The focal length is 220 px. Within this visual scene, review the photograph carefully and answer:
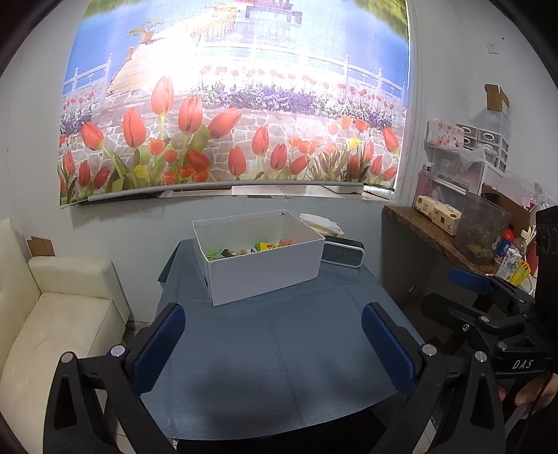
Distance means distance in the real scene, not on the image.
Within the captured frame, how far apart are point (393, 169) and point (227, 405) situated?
1057mm

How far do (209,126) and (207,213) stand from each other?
0.31m

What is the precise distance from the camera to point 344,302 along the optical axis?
48.8 cm

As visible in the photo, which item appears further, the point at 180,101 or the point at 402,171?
the point at 402,171

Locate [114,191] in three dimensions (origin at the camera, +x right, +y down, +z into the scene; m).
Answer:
(-0.560, -0.174, 0.575)

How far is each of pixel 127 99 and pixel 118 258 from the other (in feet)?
2.10

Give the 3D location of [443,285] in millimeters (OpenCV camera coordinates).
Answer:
(1159, 297, 1120)

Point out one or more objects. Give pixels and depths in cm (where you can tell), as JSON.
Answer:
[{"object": "tulip poster", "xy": [230, 104], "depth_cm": 57.0}, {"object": "white open box", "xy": [265, 269], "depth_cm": 46.6}, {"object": "cream sofa", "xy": [52, 321]}, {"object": "blue-clothed table", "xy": [272, 349], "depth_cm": 36.3}, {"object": "brown counter", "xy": [439, 237], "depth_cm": 61.2}]

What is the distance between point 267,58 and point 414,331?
0.89 m

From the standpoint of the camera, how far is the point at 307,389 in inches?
11.53

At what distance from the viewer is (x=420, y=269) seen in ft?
3.89

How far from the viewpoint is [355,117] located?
689 millimetres

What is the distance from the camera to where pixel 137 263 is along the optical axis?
779 millimetres

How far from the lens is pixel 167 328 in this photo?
3.42 inches

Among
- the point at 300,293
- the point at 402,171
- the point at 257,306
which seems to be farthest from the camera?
the point at 402,171

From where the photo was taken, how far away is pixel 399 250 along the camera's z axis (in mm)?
1043

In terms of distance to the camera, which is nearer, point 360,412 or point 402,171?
point 360,412

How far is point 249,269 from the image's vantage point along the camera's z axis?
0.44m
